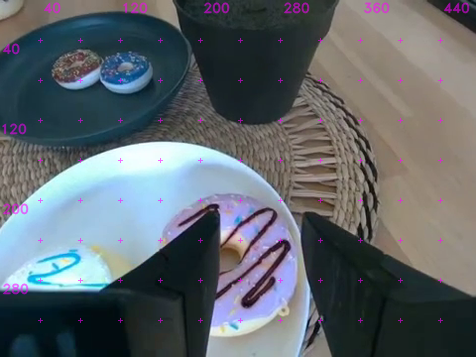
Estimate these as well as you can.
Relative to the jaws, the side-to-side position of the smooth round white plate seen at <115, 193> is 3.9 in to the left.
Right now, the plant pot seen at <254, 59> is 6.0 in from the gripper tips.
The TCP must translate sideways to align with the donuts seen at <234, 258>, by 0.4 in to the left.
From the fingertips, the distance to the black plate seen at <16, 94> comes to 11.9 in.
